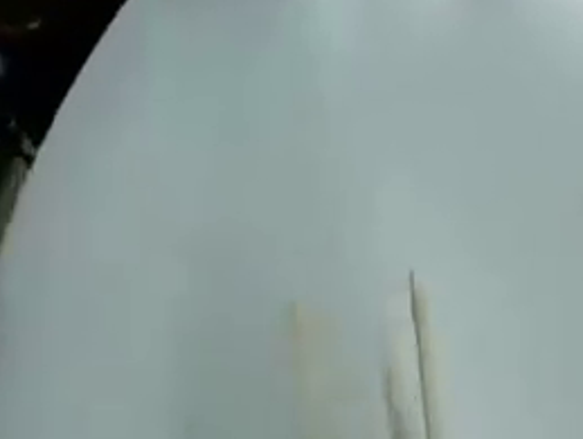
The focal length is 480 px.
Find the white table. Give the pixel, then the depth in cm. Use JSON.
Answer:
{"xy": [334, 102], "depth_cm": 31.7}

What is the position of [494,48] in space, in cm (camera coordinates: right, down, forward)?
(15.5, -14.2, 34.0)

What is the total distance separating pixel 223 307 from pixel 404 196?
11.1cm

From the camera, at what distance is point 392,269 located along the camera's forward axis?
0.223 metres

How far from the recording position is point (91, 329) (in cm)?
23.4

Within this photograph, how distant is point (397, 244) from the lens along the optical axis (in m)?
0.232

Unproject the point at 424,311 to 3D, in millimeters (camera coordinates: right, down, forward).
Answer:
(59, 41, 205)

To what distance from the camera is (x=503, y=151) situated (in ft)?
0.861

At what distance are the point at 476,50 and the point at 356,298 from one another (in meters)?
0.239

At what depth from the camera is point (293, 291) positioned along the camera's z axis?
0.225 meters

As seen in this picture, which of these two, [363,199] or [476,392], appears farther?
[363,199]

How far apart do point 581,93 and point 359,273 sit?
22.2 centimetres

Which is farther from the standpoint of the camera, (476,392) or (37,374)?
(37,374)

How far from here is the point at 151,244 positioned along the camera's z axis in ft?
0.864

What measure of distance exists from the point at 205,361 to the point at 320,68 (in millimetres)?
233

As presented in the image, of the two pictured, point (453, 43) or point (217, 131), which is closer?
point (217, 131)

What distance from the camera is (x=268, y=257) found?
241 mm

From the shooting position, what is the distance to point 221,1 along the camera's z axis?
0.479 m
